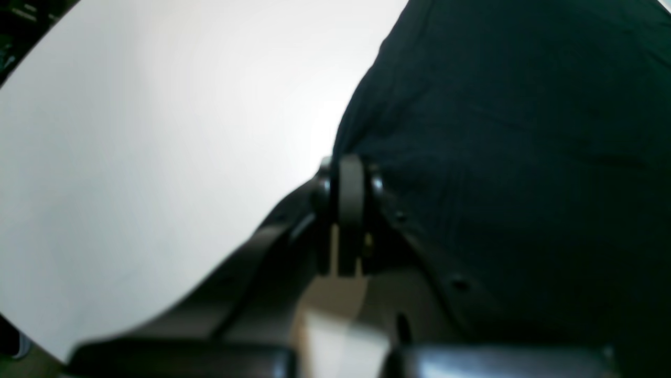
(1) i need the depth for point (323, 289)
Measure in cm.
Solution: Roughly 16 centimetres.
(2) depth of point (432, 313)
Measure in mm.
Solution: Roughly 62 millimetres.
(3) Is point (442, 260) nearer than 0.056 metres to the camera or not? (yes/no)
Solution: No.
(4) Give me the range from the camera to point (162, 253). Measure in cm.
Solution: Roughly 16 centimetres.
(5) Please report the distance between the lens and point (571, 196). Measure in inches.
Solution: Roughly 8 inches.
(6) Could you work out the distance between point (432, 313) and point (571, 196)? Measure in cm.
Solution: Roughly 19 centimetres.
